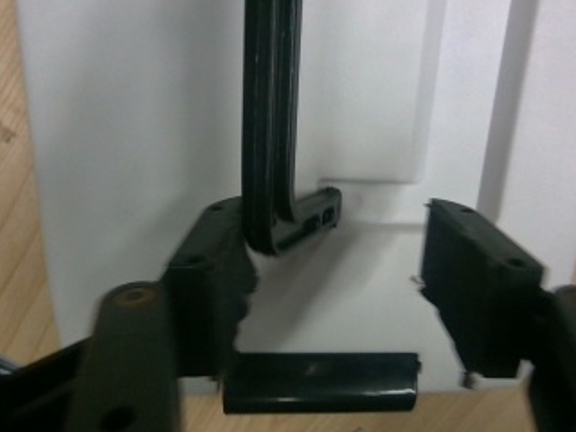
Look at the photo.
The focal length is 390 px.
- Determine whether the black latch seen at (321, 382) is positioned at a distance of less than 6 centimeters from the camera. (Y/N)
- N
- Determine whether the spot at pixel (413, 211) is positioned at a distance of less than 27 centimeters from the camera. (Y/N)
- Y
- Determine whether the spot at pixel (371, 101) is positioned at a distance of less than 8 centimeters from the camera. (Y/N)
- N
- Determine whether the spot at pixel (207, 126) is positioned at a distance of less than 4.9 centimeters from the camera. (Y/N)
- N
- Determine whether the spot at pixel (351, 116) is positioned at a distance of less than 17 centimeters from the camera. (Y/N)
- Y
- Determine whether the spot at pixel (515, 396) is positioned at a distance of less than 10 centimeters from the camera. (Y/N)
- N
